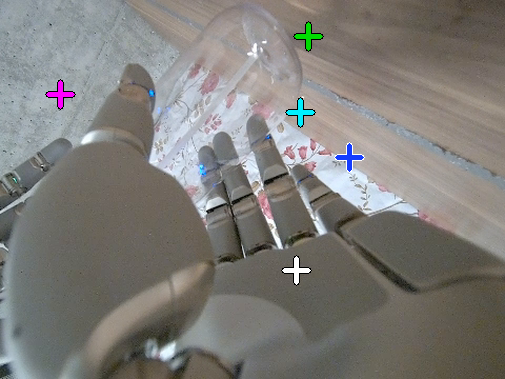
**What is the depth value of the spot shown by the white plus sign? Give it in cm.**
around 6.5 centimeters

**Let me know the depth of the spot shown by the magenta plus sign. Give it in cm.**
around 57.1 centimeters

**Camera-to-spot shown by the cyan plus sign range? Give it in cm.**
around 38.5 centimeters

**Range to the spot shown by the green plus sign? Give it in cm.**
around 18.2 centimeters

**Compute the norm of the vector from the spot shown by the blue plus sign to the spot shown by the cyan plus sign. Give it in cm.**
around 11.7 centimeters

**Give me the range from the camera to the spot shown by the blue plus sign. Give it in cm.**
around 43.1 centimeters

